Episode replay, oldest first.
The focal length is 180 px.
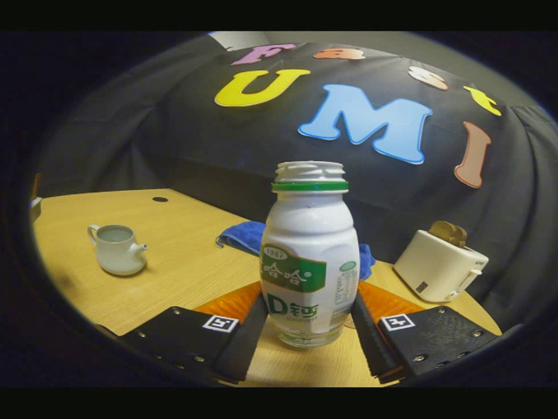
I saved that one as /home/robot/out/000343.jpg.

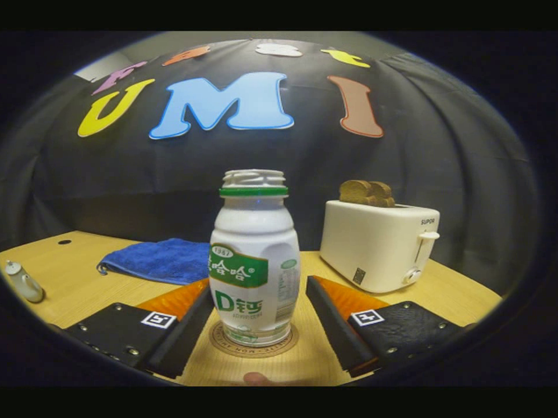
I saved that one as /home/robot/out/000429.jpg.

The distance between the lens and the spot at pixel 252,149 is 38 cm.
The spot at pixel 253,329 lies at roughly 9 cm from the camera.
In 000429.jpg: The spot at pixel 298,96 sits 35 cm from the camera.
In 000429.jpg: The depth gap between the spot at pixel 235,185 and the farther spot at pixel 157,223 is 31 cm.
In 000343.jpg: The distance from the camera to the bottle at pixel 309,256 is 8 cm.
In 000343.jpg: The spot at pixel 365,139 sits 41 cm from the camera.
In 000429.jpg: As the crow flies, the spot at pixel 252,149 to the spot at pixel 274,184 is 32 cm.
